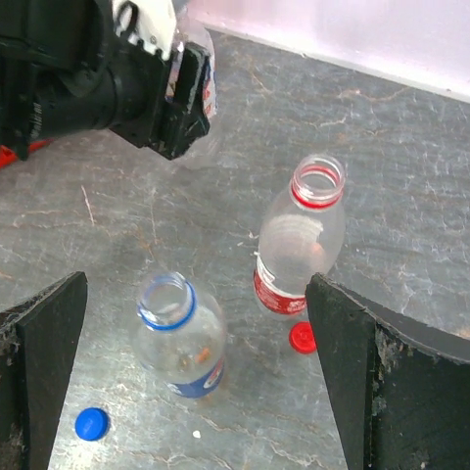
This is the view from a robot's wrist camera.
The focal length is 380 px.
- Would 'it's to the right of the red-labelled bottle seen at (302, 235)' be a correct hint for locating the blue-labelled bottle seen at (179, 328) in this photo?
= no
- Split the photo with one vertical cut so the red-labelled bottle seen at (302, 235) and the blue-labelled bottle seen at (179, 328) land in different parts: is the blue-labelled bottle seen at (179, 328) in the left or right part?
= left
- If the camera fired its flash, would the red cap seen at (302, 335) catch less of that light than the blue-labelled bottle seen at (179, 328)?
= yes
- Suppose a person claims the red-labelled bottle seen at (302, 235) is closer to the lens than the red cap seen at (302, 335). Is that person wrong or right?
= right
